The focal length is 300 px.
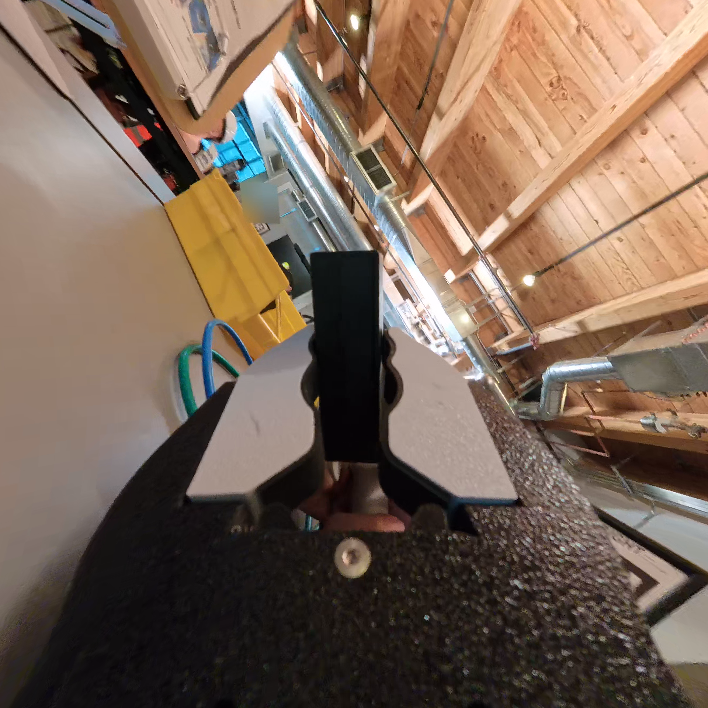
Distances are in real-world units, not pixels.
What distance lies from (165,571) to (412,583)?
0.135 ft

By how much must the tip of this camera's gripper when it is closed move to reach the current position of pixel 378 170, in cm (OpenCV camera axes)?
(32.5, -241.9, 379.1)

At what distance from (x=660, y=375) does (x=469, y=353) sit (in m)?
2.184

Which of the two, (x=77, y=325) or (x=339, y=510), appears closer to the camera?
(x=77, y=325)

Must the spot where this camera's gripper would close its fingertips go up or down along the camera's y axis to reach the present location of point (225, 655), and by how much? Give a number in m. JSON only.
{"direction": "down", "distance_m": 0.051}

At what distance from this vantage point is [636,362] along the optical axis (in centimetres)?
201.3

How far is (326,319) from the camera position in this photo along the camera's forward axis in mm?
110

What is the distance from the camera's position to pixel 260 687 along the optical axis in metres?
0.037

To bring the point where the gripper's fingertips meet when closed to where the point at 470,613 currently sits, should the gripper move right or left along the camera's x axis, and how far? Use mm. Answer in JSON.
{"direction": "right", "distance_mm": 18}

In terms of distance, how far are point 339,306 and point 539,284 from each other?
4073mm

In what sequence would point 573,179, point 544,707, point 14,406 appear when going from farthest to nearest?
point 573,179
point 14,406
point 544,707

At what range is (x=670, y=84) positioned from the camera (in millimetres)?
1715

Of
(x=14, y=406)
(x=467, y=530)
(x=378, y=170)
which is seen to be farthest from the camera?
(x=378, y=170)

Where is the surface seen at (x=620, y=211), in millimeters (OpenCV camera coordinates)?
(2116, -1134, 2363)

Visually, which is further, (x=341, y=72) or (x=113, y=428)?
(x=341, y=72)

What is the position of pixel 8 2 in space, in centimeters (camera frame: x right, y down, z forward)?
(-32.6, -33.2, 28.0)

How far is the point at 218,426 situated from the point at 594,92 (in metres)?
3.257

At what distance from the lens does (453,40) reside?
9.267 ft

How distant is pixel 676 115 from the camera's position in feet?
6.004

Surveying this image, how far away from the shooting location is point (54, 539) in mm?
77

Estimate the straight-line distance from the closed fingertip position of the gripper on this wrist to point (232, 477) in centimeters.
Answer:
9.0

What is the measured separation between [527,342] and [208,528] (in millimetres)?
4057

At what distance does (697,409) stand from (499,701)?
404.0cm

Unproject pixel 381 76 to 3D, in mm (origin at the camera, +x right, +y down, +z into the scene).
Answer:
(339, -3377, 3619)

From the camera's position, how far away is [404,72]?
354.4 centimetres

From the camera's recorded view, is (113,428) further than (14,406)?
Yes

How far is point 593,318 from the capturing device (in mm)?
2633
